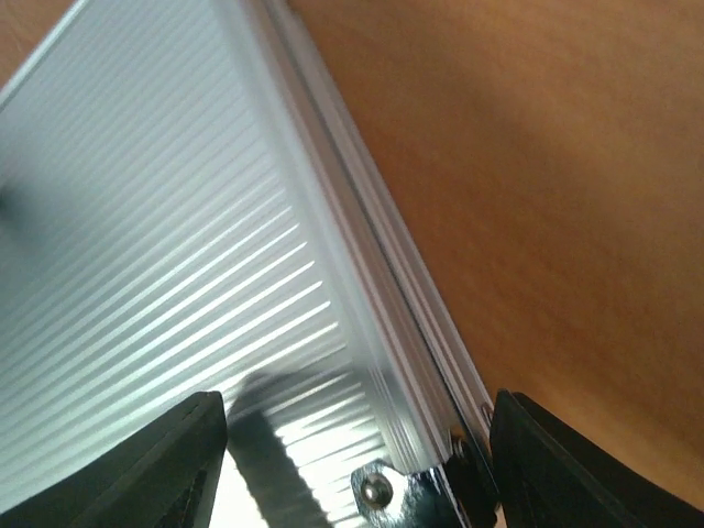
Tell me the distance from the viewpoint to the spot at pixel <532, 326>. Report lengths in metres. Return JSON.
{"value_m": 0.128}
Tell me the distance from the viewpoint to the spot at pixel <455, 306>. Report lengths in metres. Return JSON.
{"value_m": 0.139}
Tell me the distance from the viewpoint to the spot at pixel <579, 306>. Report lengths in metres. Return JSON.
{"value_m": 0.122}
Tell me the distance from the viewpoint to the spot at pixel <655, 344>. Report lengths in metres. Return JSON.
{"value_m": 0.113}
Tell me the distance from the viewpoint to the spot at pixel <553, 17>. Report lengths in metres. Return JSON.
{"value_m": 0.137}
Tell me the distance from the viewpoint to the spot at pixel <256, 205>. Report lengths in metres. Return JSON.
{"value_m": 0.107}
